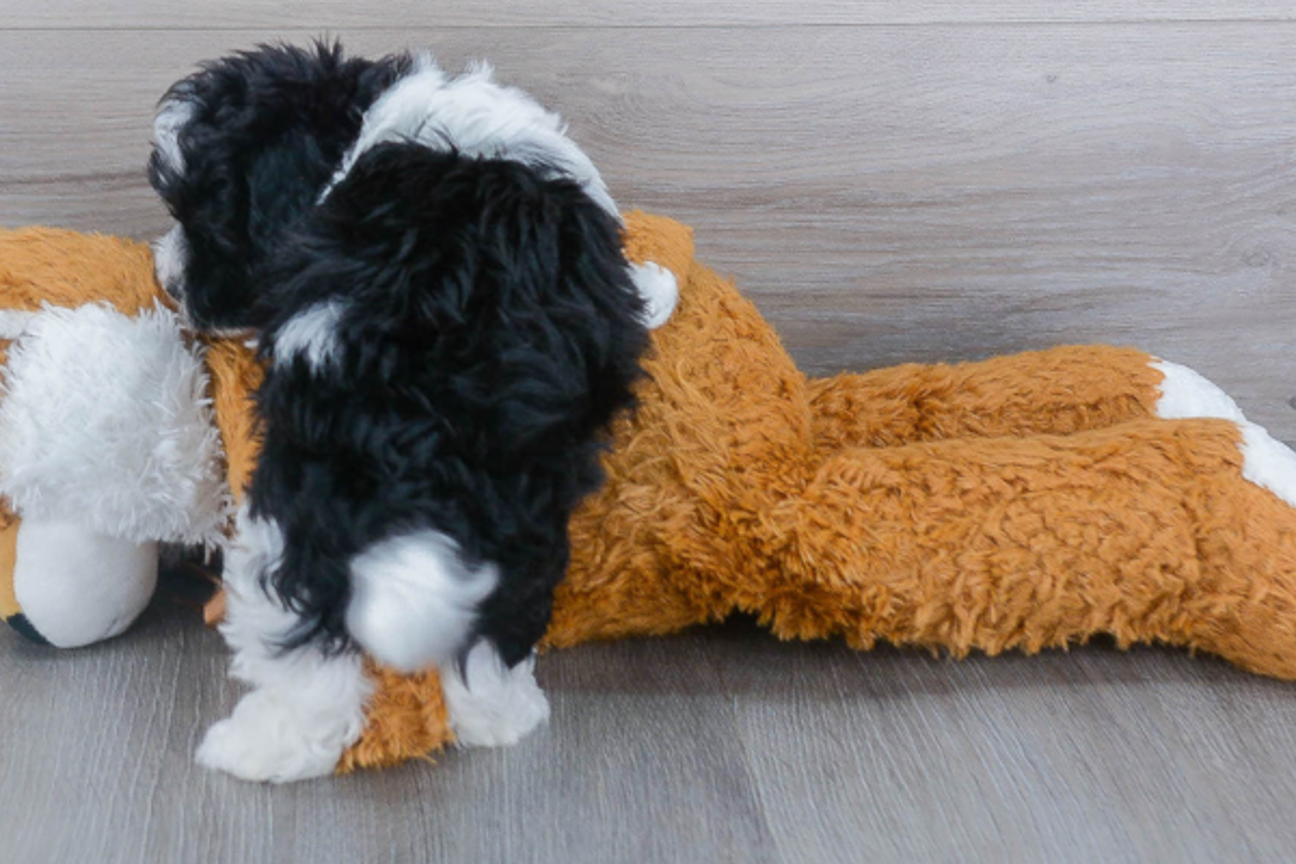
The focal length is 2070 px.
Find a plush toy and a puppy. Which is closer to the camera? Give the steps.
Plush toy: pixel (677, 517), depth ≈ 80.9 cm
Puppy: pixel (396, 376), depth ≈ 69.0 cm
Comparison: 69.0 < 80.9
Answer: puppy
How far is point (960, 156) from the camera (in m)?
0.951
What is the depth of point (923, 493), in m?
0.813
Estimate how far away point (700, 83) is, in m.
0.937
